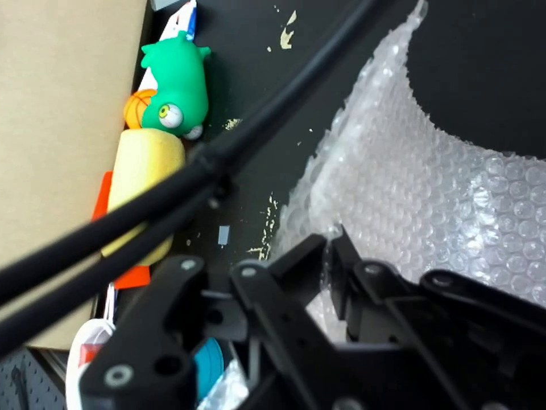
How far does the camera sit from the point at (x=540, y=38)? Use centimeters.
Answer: It's roughly 27.7 centimeters from the lens.
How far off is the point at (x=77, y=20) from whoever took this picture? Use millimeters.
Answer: It's 560 millimeters away.
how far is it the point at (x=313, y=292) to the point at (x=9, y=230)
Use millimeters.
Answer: ~537 millimeters
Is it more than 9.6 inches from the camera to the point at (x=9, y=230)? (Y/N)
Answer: Y
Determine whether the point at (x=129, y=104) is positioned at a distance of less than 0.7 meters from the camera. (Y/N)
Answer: Y
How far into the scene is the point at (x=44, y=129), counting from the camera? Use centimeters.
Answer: 54.1 centimeters, roughly.
